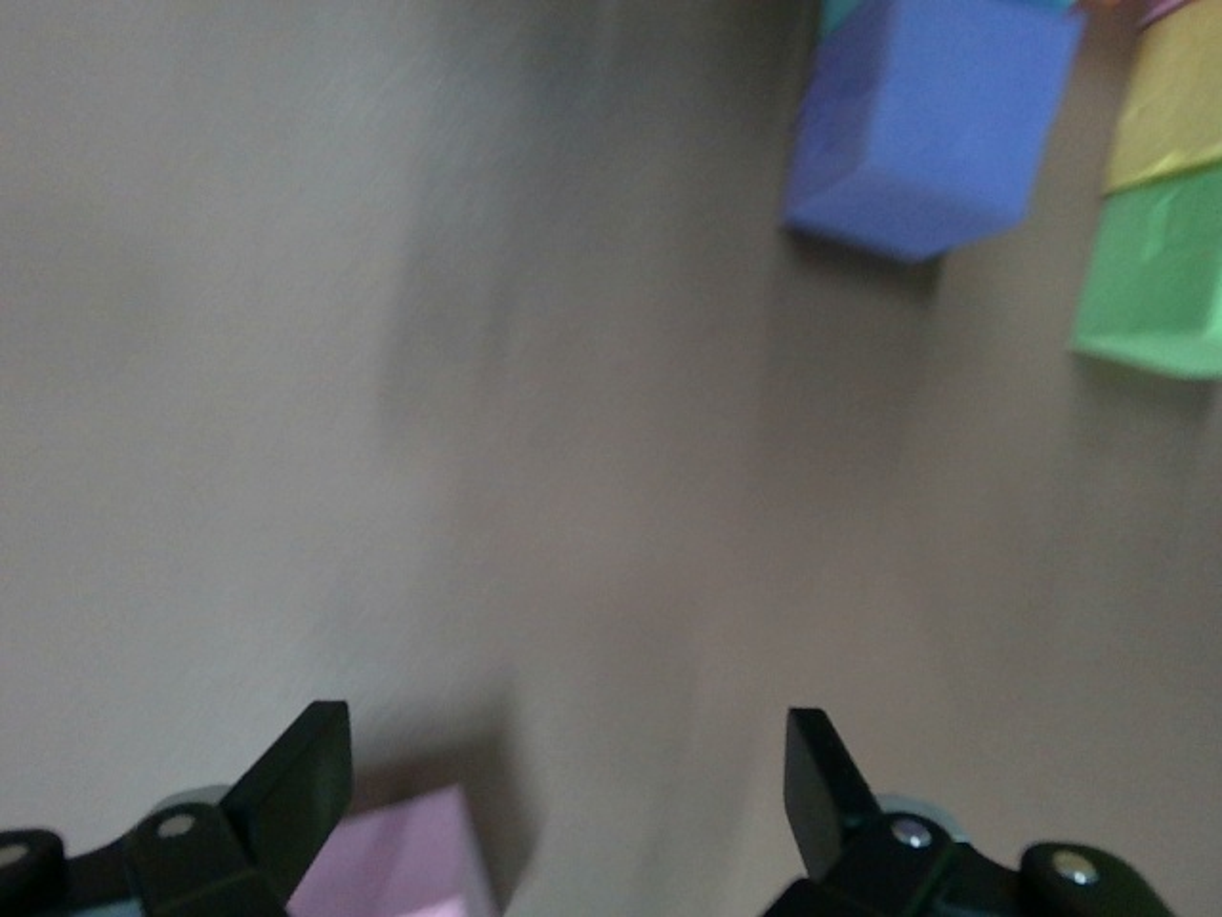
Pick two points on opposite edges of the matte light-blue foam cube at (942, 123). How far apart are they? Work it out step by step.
Real size ≈ 7.9 cm
Endpoints: (810, 86), (1041, 151)
Apparent size = √((1041 − 810)² + (151 − 86)²) = 240 px
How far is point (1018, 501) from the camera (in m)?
0.301
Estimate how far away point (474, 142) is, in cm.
24.7
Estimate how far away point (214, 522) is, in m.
0.246
